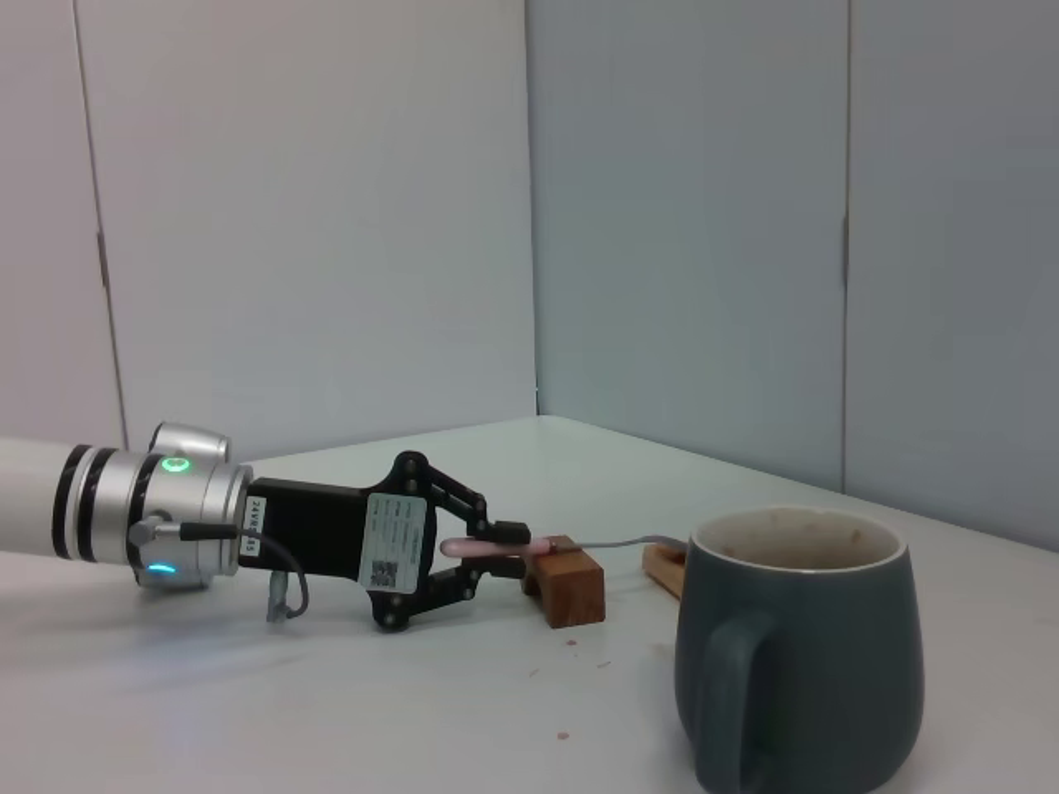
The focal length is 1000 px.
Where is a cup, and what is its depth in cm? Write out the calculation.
Location: (800, 645)
Opposite edges: (677, 650), (920, 650)
Size in the image = 920 - 677 = 243 px
Physical size ≈ 8.7 cm
Depth = focal length × physical size / size in the image = 1000 × 8.7 / 243 = 35.8 cm
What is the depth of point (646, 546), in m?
0.594
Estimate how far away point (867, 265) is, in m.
0.687
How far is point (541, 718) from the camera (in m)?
0.428
